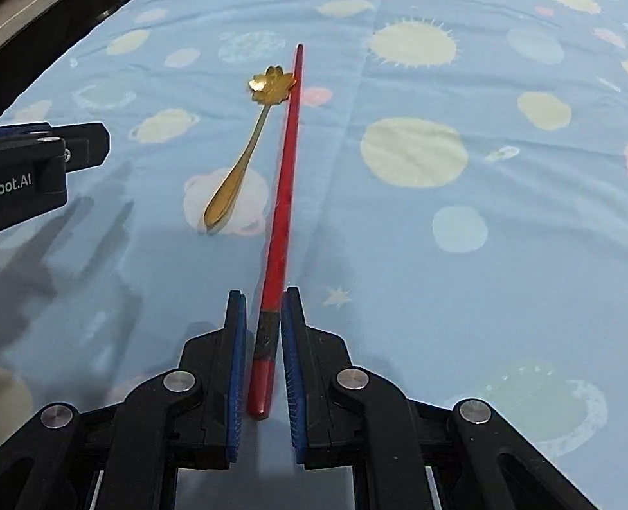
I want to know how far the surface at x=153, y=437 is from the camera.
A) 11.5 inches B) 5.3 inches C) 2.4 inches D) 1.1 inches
C)
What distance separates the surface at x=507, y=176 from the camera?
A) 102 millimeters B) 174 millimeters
B)
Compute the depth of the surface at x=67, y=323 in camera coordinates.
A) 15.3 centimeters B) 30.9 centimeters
A)
